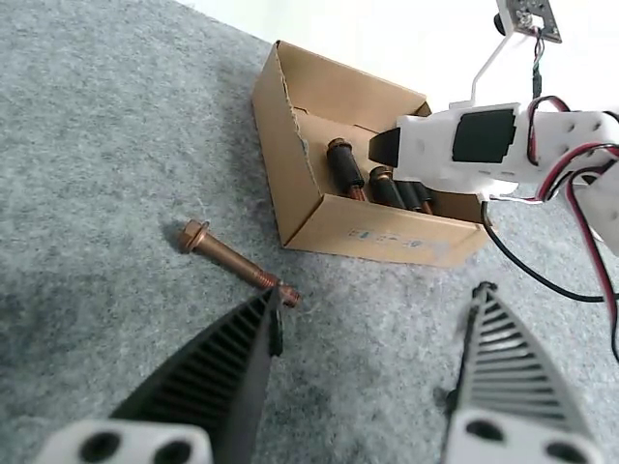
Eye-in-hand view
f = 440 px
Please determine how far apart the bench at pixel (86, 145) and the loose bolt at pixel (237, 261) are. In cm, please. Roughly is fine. About 11 centimetres
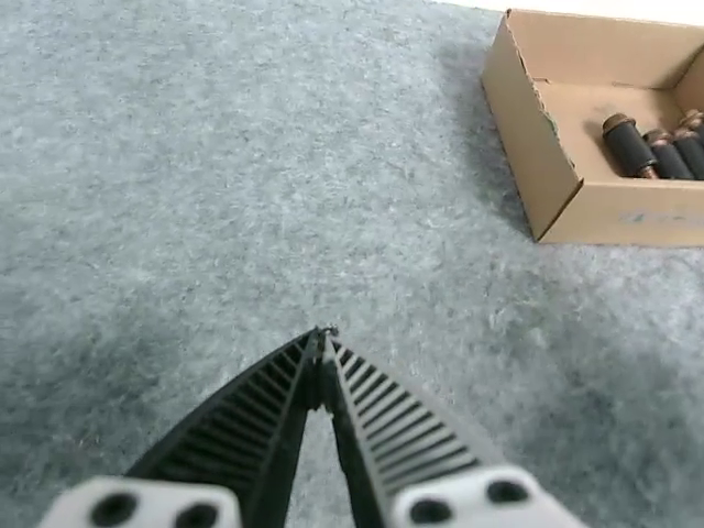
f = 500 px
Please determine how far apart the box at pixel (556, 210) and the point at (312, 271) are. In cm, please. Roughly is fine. About 13 centimetres
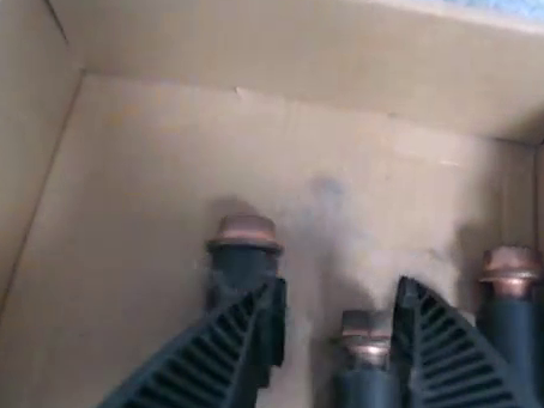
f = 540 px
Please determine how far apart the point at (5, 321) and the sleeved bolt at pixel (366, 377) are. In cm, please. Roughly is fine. About 10 centimetres
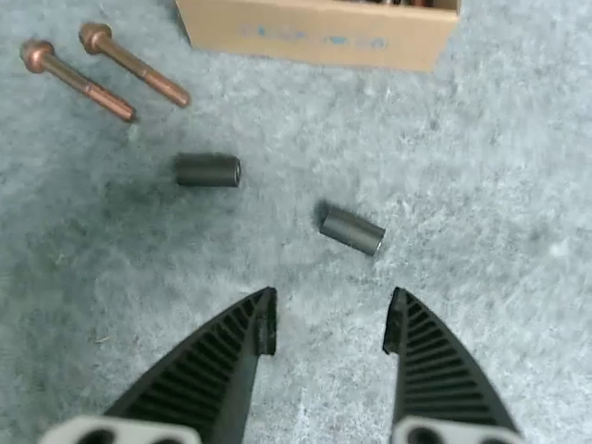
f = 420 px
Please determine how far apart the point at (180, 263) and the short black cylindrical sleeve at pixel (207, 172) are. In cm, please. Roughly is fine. About 5 centimetres
